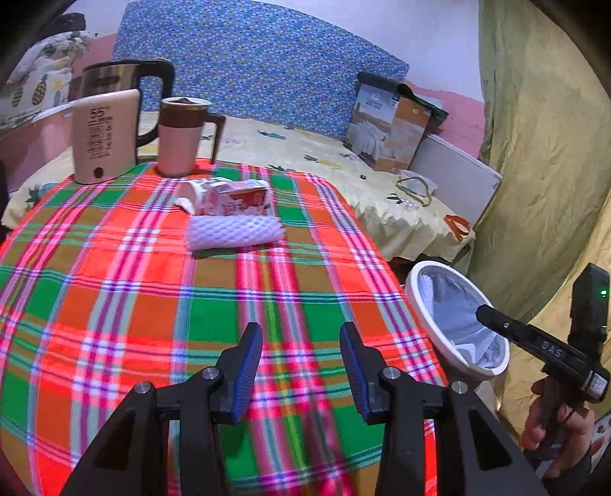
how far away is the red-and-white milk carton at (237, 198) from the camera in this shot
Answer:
260 mm
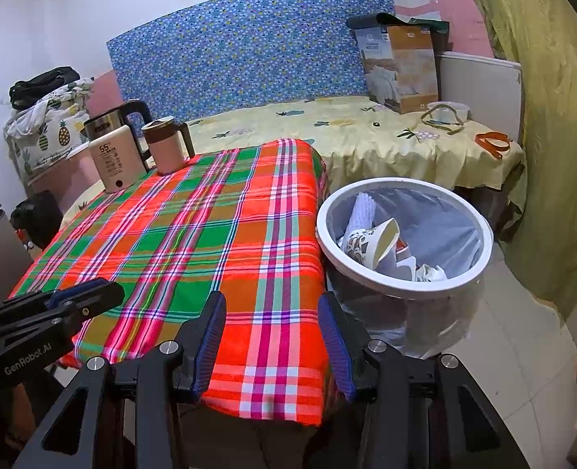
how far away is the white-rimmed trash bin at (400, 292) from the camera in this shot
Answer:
221 mm
